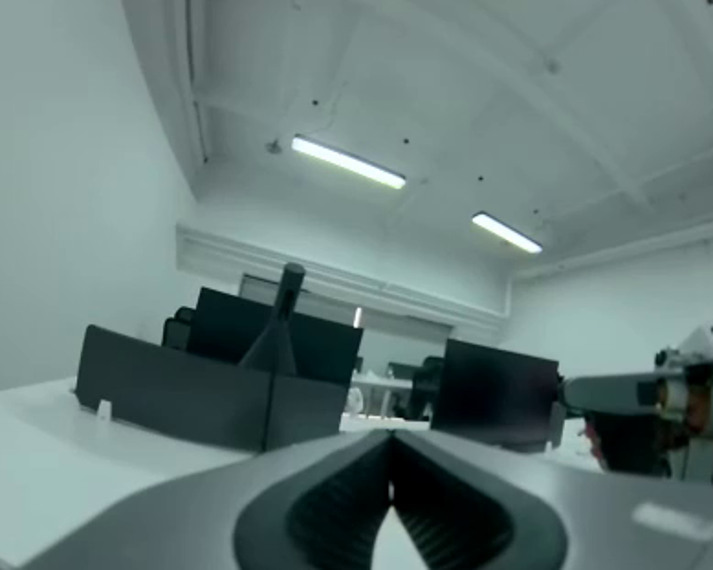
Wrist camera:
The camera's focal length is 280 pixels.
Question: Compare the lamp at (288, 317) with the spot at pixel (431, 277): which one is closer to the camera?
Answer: The lamp at (288, 317) is the nearer one.

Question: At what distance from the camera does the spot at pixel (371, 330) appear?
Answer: Depth: 14 feet.

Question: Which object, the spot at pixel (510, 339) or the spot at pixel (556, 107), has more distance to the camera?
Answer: The spot at pixel (510, 339), it's more distant.

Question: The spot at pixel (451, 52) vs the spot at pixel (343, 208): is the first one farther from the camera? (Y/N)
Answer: N

